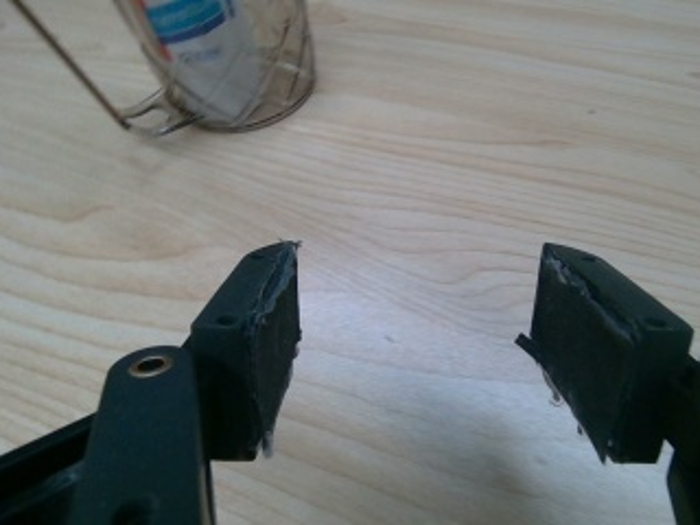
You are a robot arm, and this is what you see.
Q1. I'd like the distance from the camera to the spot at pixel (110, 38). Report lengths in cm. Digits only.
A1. 28.3

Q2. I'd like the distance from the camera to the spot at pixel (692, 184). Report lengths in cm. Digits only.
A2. 16.5

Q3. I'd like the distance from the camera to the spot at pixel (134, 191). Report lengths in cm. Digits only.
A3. 20.4

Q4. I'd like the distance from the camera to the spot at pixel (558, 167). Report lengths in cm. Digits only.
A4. 17.9

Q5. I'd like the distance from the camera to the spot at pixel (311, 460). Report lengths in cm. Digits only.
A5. 13.1

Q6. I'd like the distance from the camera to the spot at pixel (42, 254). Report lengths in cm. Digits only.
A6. 19.1

